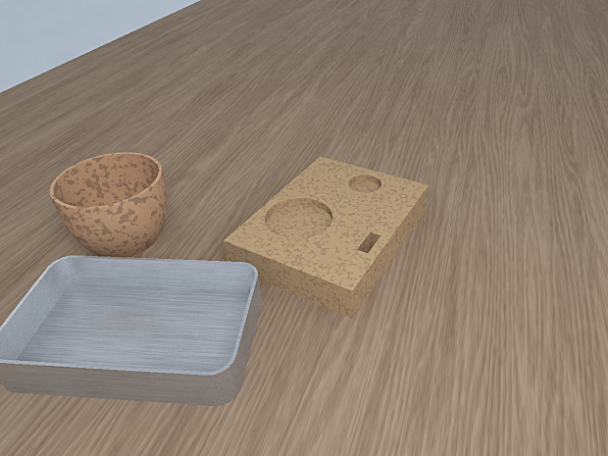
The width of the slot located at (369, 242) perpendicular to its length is 7 mm.
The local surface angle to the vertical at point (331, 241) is 90°.
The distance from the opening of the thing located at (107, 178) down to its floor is 43 mm.
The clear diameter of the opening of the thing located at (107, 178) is 60 mm.
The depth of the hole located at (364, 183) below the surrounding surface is 5 mm.
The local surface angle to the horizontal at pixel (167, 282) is 88°.
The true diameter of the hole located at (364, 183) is 22 mm.
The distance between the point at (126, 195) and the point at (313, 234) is 137 mm.
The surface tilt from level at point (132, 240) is 73°.
